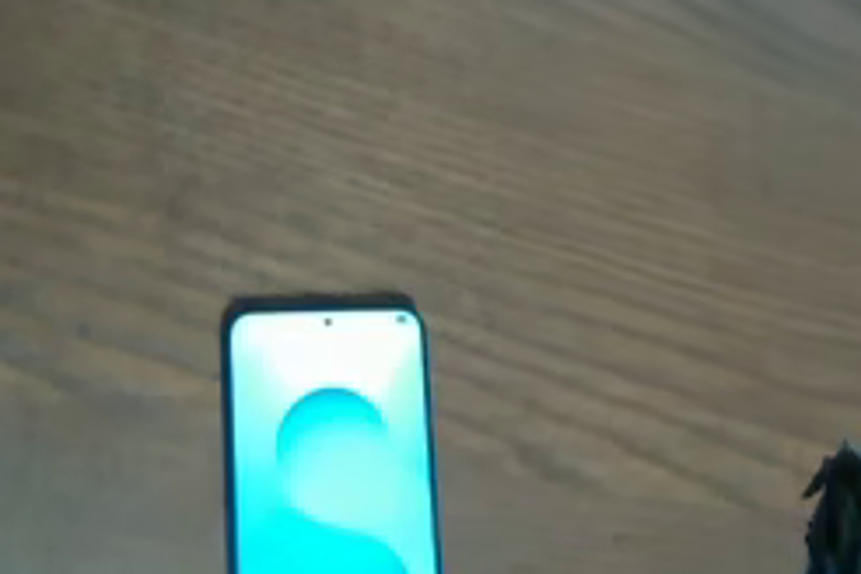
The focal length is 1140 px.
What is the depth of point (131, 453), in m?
0.376
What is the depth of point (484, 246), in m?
0.439
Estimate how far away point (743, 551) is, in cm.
44.6
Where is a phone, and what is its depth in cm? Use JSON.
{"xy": [327, 358], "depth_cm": 39.7}
